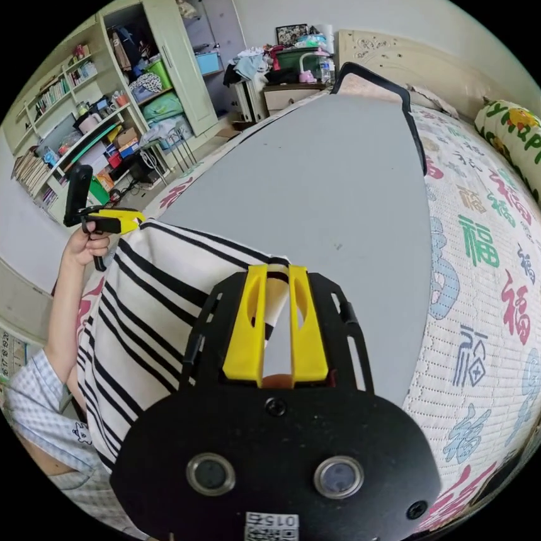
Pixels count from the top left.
What distance separates pixel [285, 125] from the camera? A rough figure will do. 0.45m
Any idea how far pixel [419, 305] is from pixel [159, 150]? A rough figure will do. 2.25m
Which object, pixel [341, 125] or pixel [419, 305], has more distance to the camera? pixel [341, 125]
farther from camera: pixel [400, 281] or pixel [397, 395]? pixel [400, 281]
Camera distance of pixel [159, 150]? A rough figure will do. 1.41m
